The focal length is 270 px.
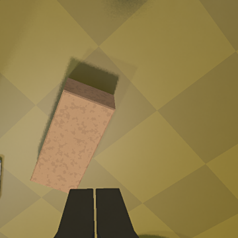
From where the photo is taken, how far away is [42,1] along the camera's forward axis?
151 millimetres

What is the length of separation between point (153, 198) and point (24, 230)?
4.54 inches

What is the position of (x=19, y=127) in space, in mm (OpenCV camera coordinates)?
(-70, 6, 185)

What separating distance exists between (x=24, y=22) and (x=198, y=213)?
19.2 centimetres

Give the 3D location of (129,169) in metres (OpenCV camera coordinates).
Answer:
(0.008, 0.038, 0.206)

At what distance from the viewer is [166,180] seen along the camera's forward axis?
0.212 m

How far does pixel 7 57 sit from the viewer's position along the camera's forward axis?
163mm

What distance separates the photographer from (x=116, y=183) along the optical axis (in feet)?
0.693

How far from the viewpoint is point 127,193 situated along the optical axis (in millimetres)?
216

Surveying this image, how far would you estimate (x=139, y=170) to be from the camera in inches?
8.14

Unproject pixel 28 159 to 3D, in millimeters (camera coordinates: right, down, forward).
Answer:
(-67, 30, 198)

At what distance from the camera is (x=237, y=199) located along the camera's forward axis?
0.223 metres

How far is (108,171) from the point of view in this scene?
206 mm

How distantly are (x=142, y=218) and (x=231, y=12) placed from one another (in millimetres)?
163

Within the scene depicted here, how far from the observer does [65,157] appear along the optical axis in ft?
0.559
